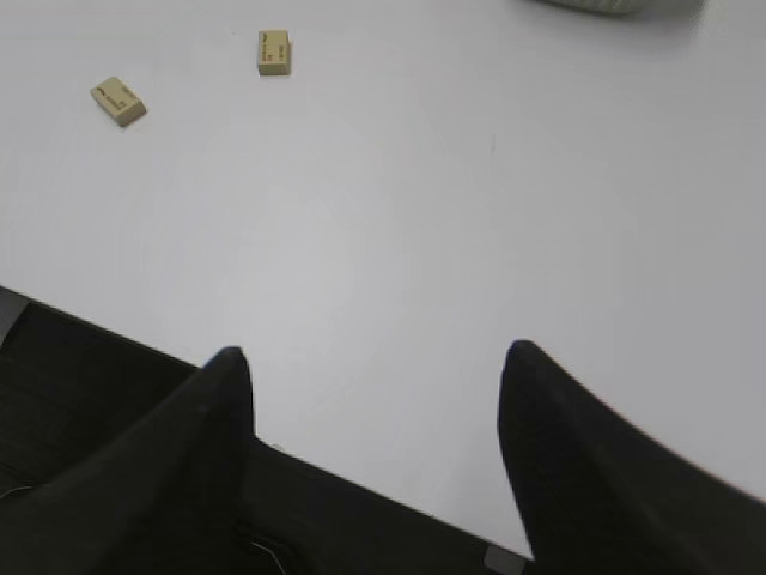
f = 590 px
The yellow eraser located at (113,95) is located 36.2cm from the end effector's fingertips.
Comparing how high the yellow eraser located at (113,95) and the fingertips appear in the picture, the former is higher.
